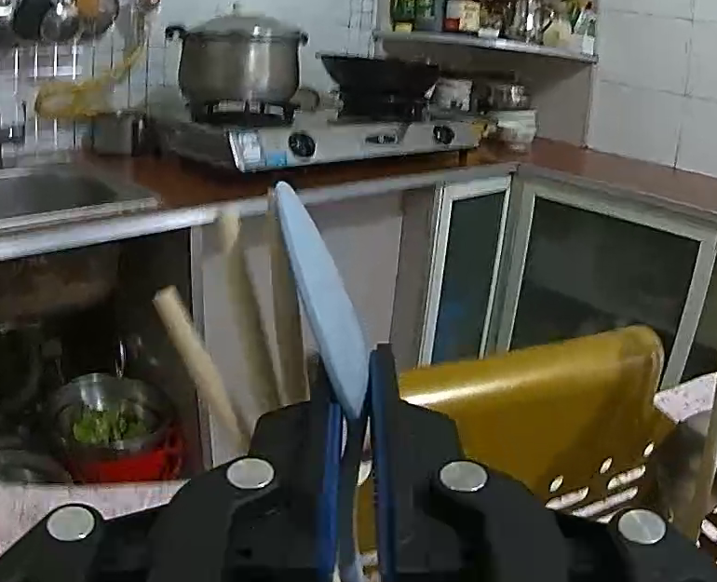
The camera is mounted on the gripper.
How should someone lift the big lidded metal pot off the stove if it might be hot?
Hold both side handles with oven mitts and keep it level as you lift.
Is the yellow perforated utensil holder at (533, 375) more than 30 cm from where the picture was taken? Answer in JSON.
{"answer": false}
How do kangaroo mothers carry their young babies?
They carry them in a pouch on their belly.
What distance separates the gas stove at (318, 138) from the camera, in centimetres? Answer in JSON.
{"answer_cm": 101.3}
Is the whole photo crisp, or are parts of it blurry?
Parts of it are blurry, including the wooden sticks near the gripper.
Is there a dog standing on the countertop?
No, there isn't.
